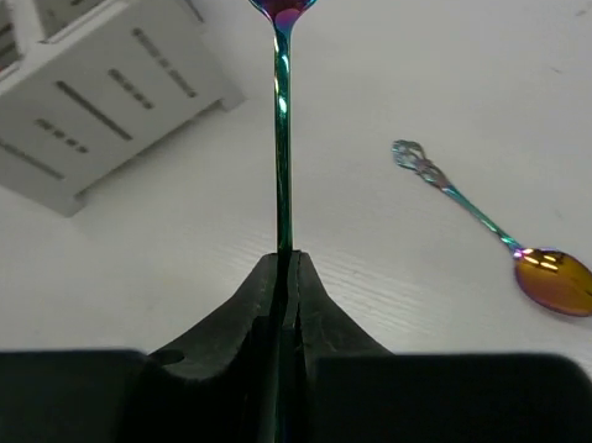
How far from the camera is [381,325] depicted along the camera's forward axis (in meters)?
0.309

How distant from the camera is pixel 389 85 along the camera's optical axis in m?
0.368

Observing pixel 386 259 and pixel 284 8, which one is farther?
pixel 386 259

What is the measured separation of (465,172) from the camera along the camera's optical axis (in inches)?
12.78

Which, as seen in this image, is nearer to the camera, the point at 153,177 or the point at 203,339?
the point at 203,339

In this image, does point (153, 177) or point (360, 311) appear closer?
point (360, 311)

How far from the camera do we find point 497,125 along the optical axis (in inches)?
12.93

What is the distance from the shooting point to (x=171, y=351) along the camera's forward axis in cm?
7.8

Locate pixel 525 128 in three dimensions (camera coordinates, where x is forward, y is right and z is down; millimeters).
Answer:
(321, 154, -62)

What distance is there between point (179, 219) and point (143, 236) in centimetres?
3.3

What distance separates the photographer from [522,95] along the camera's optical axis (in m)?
0.330

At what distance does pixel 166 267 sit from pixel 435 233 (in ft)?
0.656

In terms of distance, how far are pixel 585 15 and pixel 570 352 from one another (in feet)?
0.774

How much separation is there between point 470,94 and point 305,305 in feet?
0.960

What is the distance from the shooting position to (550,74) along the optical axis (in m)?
0.329

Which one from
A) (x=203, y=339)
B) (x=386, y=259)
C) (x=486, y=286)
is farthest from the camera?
(x=386, y=259)

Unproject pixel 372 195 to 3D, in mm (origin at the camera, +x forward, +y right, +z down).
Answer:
(341, 54, -18)

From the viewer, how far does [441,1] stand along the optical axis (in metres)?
0.380

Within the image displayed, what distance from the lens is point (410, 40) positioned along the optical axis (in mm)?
376

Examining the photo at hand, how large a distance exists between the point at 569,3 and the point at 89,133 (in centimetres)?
36.6

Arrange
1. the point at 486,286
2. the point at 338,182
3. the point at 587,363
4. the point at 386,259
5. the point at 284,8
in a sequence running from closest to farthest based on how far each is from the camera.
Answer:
the point at 284,8, the point at 587,363, the point at 486,286, the point at 386,259, the point at 338,182

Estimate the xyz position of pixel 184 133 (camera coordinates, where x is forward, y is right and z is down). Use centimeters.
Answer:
(41.6, -9.5, -7.5)

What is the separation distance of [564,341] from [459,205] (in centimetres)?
10.0
